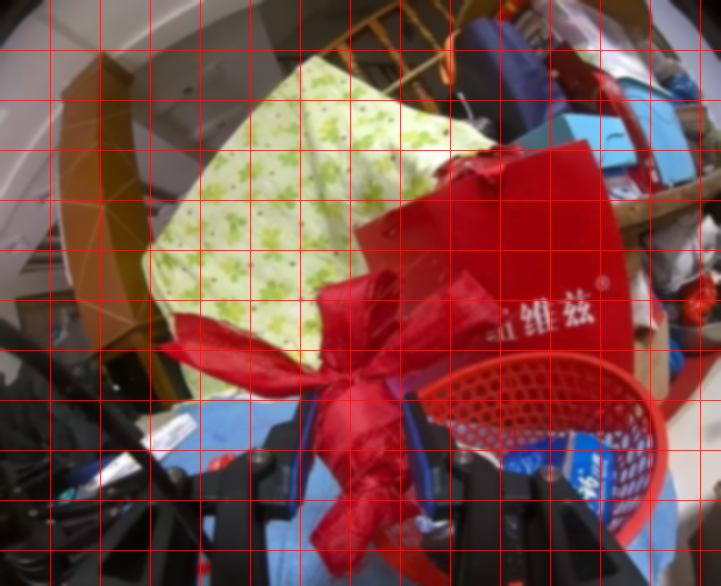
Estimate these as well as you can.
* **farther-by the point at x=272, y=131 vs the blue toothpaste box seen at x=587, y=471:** 103.0 centimeters
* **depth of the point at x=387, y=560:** 11.6 centimeters
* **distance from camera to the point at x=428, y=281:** 33.5 centimeters
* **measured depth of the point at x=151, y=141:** 219.6 centimeters
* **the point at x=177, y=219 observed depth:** 119.0 centimeters
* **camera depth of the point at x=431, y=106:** 123.3 centimeters
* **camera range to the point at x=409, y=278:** 36.1 centimeters
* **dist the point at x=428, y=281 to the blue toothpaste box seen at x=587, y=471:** 25.8 centimeters
